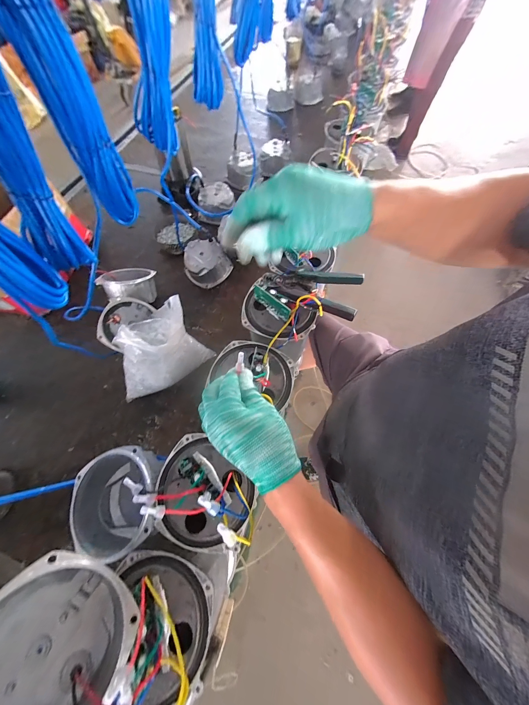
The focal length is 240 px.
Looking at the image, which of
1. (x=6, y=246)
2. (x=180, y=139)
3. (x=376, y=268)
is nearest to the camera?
(x=6, y=246)

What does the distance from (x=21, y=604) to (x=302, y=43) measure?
2.34 metres

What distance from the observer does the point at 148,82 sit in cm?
44.4

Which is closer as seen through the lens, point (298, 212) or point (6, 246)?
point (298, 212)

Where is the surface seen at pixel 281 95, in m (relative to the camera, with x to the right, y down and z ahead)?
(0.083, -1.229, 1.164)

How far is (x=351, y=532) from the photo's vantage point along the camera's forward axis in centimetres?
26.2

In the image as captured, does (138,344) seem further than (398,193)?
Yes

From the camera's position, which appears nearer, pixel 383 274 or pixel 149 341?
pixel 149 341

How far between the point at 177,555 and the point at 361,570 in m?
0.22

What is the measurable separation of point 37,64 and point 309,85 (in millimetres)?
1388

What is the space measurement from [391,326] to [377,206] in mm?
630

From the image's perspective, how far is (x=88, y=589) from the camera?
280mm

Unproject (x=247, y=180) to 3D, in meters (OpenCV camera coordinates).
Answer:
(-0.066, -0.664, 0.939)

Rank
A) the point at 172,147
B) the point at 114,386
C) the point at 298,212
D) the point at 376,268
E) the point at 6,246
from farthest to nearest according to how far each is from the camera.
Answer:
the point at 376,268, the point at 114,386, the point at 172,147, the point at 6,246, the point at 298,212

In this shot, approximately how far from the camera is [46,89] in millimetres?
307

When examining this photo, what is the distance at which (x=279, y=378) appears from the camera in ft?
1.25

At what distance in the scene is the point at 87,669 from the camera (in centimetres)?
24.5

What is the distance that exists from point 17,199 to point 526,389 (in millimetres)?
557

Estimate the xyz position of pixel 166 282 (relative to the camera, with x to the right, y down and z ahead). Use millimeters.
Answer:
(-307, -220, 761)

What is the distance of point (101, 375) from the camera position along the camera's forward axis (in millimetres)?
640

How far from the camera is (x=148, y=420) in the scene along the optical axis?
59.7 cm

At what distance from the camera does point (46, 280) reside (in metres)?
0.36
